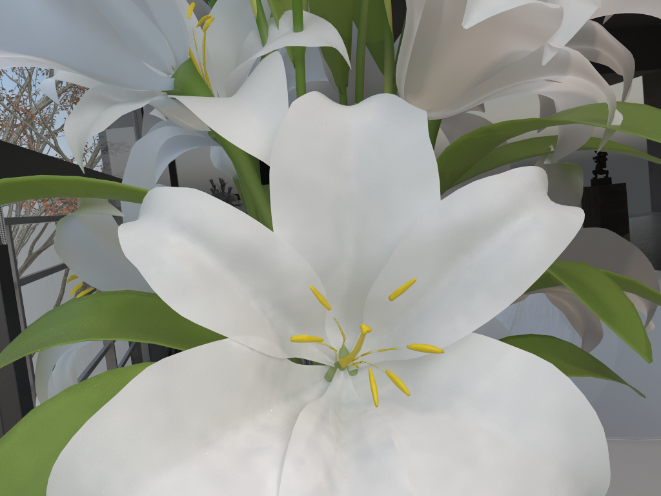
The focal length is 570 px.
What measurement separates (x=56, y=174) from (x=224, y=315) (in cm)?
139

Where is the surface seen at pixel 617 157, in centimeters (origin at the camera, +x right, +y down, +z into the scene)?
(207, -61, 413)

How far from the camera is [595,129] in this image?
4.09 meters

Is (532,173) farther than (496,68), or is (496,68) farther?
(496,68)

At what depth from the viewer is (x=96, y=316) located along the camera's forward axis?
0.31 metres

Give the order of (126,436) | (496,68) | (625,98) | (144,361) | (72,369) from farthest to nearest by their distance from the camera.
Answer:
(144,361) → (72,369) → (625,98) → (496,68) → (126,436)

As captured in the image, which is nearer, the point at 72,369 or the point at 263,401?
the point at 263,401

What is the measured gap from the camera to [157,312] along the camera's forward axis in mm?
317

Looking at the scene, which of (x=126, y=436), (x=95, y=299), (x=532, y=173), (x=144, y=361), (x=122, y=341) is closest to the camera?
(x=126, y=436)

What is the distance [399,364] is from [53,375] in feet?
0.90

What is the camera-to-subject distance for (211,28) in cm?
35

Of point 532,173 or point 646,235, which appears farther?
point 646,235

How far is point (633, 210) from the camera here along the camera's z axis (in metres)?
4.19

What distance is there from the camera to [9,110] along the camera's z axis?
6.69 m

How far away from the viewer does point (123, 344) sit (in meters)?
2.53

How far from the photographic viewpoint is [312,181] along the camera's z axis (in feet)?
0.78

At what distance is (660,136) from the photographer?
0.23m

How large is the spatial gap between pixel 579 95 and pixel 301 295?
7.2 inches

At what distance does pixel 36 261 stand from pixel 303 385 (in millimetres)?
1740

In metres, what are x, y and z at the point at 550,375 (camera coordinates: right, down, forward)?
(0.08, 0.05, 0.22)

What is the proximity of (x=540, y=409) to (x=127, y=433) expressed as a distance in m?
0.15

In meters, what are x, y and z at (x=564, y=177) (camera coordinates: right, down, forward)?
(0.16, -0.05, 0.40)

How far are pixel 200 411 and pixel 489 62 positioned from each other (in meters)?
0.19
